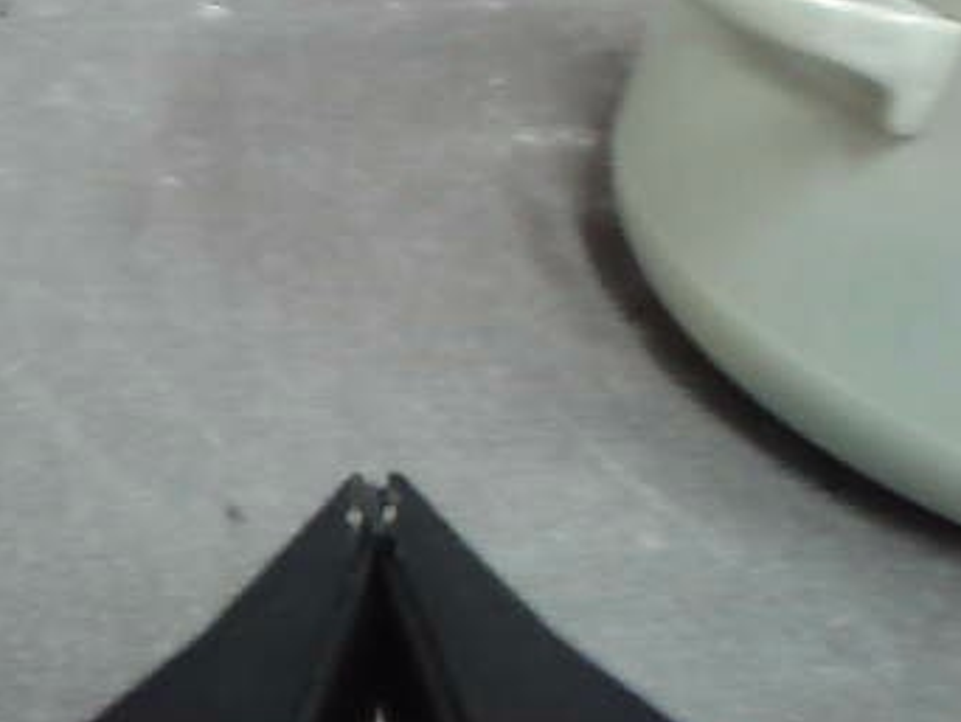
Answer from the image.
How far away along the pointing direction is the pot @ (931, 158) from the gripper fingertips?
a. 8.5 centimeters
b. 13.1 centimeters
b. 13.1 centimeters
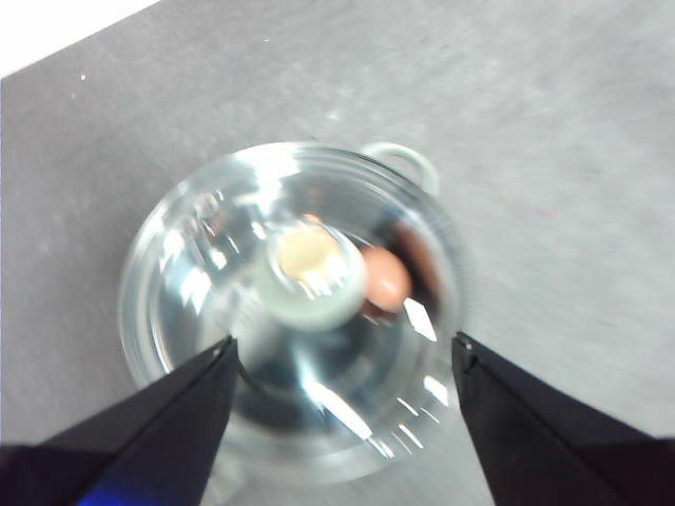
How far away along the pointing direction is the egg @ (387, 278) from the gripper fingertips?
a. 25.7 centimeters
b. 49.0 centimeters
a. 25.7 centimeters
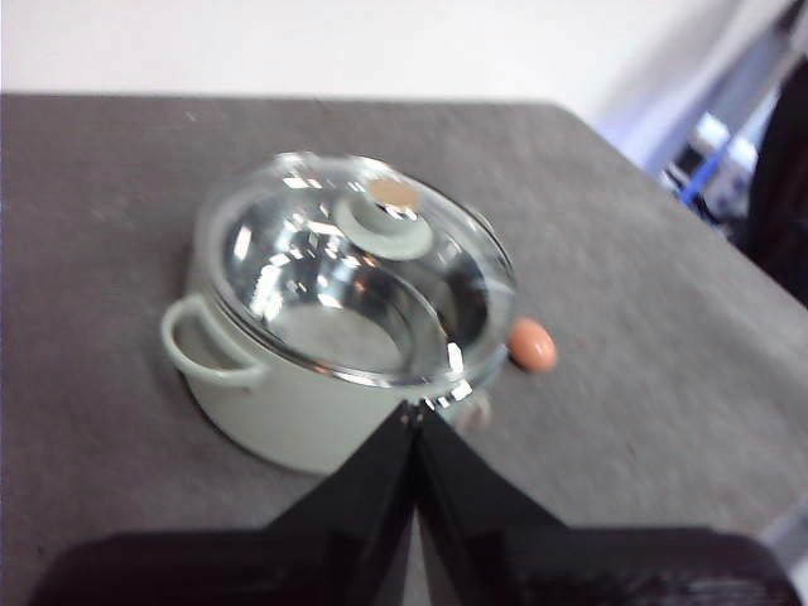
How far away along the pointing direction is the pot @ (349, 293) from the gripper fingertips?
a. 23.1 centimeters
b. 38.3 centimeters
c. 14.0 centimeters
b. 38.3 centimeters
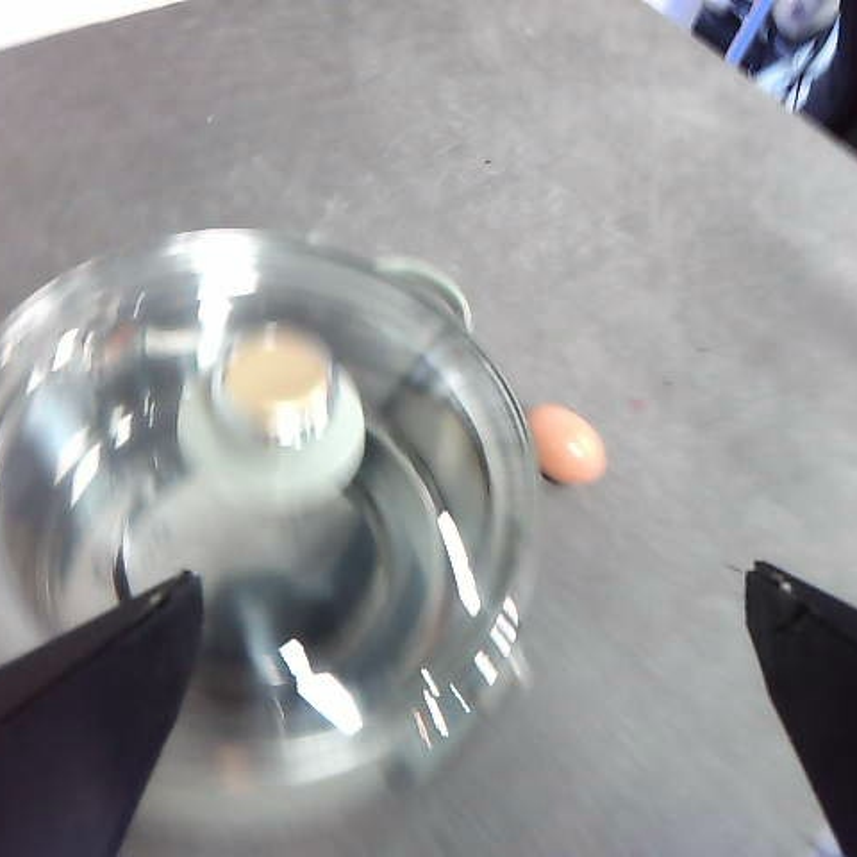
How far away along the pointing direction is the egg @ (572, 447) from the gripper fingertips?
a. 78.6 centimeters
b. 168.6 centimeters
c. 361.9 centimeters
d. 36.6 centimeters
d. 36.6 centimeters
